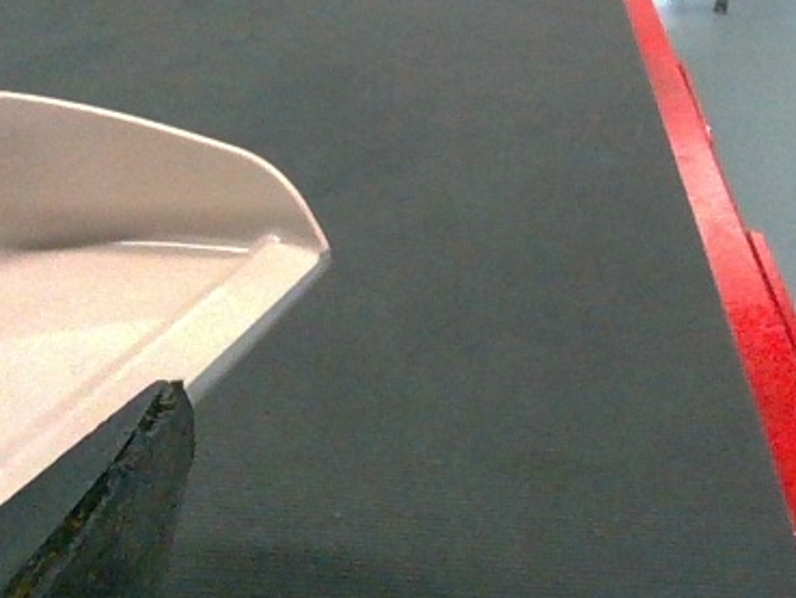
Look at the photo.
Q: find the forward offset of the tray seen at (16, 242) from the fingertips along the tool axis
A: 17.9 cm
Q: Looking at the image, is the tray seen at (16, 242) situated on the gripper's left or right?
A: Left
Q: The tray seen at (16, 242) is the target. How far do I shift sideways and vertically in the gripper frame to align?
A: Left: 16.9 cm and down: 9.0 cm
